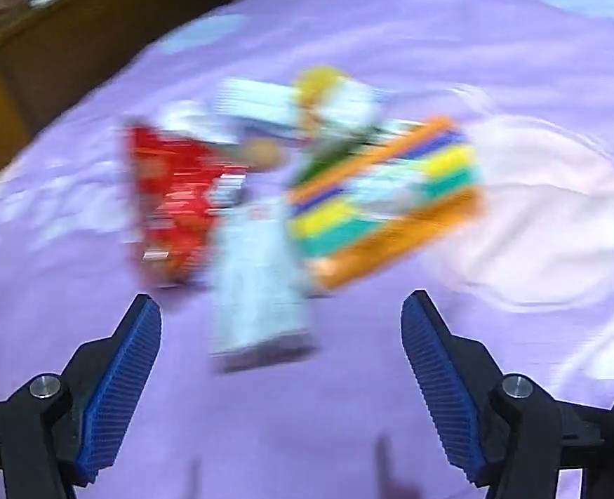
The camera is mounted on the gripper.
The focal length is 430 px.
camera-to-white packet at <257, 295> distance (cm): 21.1
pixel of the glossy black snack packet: No glossy black snack packet in view
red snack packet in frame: Yes
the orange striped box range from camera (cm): 22.3
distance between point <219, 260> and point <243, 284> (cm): 2.5
